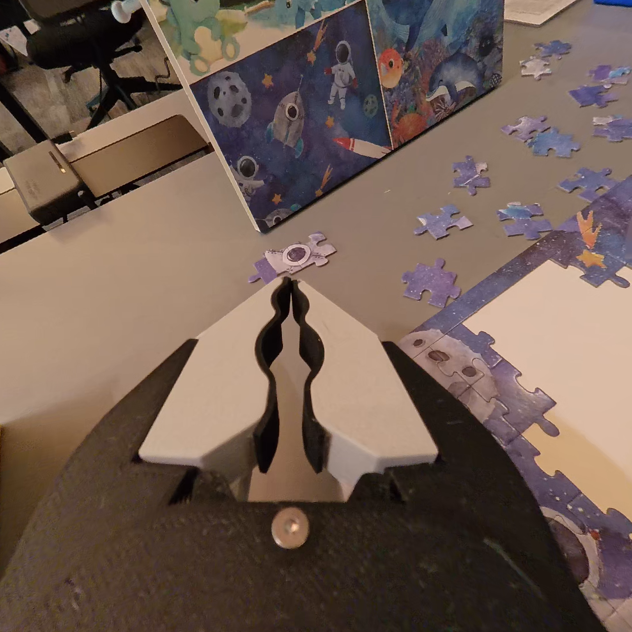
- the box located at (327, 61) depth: 24 centimetres
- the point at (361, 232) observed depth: 26 centimetres
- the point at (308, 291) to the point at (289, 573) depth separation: 8 centimetres
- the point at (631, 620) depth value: 13 centimetres
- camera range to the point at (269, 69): 22 centimetres
